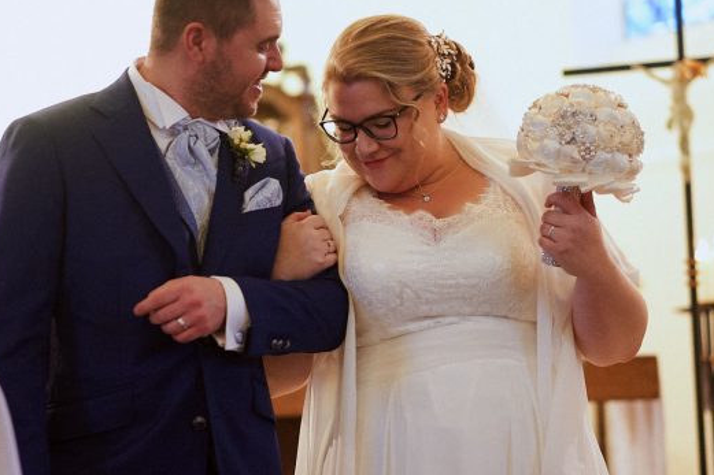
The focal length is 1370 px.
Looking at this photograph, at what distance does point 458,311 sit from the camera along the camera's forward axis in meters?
2.90

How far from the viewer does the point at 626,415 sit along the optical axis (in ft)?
16.5

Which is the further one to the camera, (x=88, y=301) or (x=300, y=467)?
(x=300, y=467)

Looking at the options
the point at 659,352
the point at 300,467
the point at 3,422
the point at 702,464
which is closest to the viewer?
the point at 3,422

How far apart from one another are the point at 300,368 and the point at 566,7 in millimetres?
9395

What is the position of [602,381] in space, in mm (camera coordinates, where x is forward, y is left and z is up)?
(4779, -859, -504)

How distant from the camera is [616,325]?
2.83 metres

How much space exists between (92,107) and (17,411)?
618 millimetres

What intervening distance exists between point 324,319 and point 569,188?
0.56 metres

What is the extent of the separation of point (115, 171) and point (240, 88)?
1.00ft

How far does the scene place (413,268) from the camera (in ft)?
9.44

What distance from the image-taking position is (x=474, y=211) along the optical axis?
2.99 meters

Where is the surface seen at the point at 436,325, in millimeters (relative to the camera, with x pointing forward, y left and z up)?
(2896, -168, -186)

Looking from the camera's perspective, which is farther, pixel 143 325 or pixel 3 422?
pixel 143 325

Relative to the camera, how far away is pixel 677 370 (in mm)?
11030

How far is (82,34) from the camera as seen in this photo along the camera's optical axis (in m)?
11.8

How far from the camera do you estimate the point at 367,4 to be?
12.3m

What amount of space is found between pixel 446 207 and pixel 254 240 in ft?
1.80

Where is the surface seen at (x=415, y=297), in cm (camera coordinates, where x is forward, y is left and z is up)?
(288, -12, -13)

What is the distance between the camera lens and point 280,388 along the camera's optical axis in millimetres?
3055

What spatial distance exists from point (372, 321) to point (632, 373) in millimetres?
2104

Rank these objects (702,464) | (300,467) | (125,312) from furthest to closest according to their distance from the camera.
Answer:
(702,464), (300,467), (125,312)

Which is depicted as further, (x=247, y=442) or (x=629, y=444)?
(x=629, y=444)
